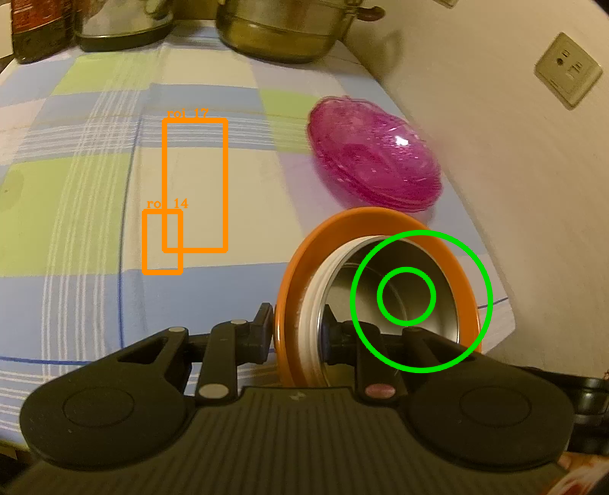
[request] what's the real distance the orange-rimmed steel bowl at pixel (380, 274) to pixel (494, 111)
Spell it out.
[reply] Thirty-six centimetres
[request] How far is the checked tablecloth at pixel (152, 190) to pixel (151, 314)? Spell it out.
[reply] Twelve centimetres
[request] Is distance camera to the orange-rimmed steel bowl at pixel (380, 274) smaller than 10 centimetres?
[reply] No
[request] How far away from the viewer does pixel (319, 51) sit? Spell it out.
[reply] Forty-six centimetres
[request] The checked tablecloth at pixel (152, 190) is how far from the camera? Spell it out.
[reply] Twenty-five centimetres
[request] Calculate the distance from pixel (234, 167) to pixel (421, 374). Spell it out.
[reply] Twenty-eight centimetres
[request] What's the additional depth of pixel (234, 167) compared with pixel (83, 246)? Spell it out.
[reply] Nine centimetres
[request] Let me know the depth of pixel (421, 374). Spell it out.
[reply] Seven centimetres
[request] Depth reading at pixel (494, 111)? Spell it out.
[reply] Thirty-three centimetres
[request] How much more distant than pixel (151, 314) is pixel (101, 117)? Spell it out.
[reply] Eight centimetres
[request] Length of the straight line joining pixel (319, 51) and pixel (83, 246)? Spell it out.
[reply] Fifty-one centimetres
